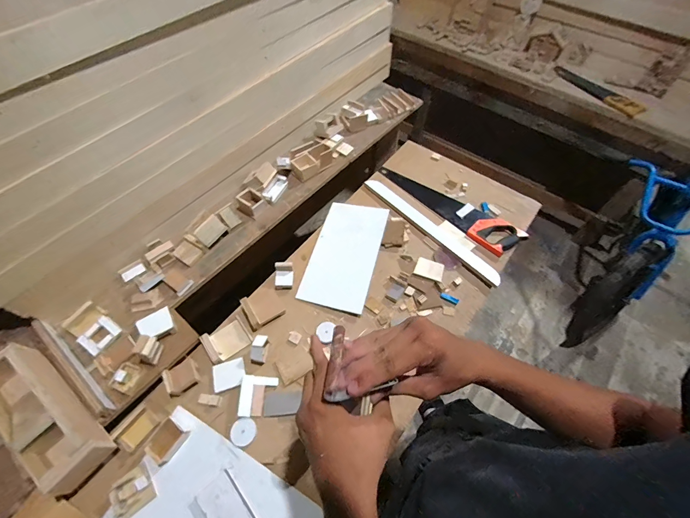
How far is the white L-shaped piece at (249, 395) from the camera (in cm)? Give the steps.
Endpoints: (247, 374), (247, 417)
Actual size: about 9.8 cm
Apparent size = 417 - 374 = 43 px
Focal length: about 320 px
Depth = focal length * actual size / apparent size = 320 * 9.8 / 43 = 72.9 cm
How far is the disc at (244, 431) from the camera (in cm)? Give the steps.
Endpoints: (242, 417), (242, 448)
Actual size: about 6.6 cm
Apparent size = 448 - 417 = 31 px
Depth = focal length * actual size / apparent size = 320 * 6.6 / 31 = 68.1 cm
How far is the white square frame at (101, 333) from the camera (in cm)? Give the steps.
Endpoints: (84, 349), (114, 321)
Actual size: about 10.3 cm
Apparent size = sqrt((114 - 84)^2 + (349 - 321)^2) = 41 px
Depth = focal length * actual size / apparent size = 320 * 10.3 / 41 = 80.4 cm
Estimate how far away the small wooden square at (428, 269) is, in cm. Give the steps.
Endpoints: (415, 265), (443, 274)
Actual size: about 8.3 cm
Apparent size = sqrt((443 - 415)^2 + (274 - 265)^2) = 29 px
Depth = focal length * actual size / apparent size = 320 * 8.3 / 29 = 91.6 cm
